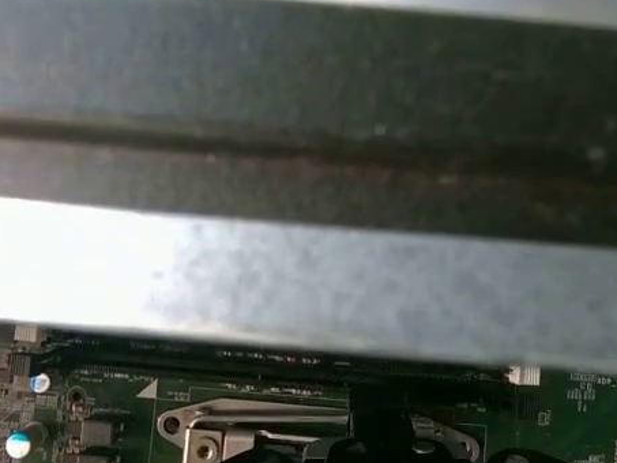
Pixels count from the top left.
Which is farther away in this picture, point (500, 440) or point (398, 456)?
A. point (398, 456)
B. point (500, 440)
B
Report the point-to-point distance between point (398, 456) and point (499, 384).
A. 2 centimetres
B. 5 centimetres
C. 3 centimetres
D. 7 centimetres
D
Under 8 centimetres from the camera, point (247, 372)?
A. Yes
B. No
B
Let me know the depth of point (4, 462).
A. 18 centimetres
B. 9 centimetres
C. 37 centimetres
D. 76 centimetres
A
